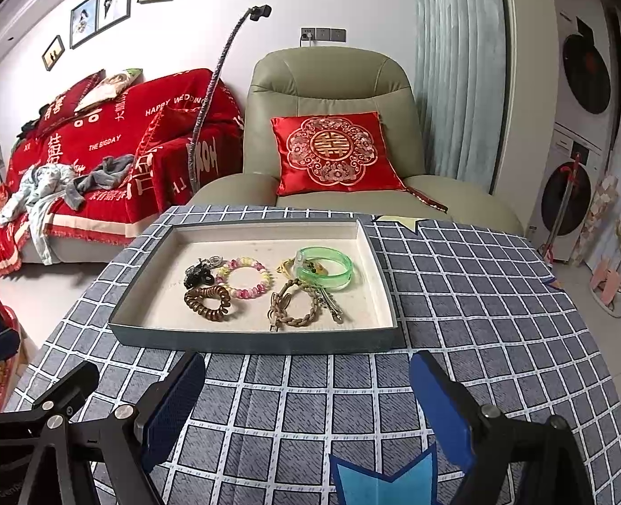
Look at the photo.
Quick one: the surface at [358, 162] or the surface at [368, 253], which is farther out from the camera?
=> surface at [358, 162]
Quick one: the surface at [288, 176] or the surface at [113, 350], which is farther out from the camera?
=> surface at [288, 176]
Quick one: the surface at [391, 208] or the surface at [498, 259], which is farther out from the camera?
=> surface at [391, 208]
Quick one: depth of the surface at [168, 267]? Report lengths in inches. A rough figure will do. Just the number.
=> 14
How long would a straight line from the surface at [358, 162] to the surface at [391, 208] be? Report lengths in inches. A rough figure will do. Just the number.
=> 9
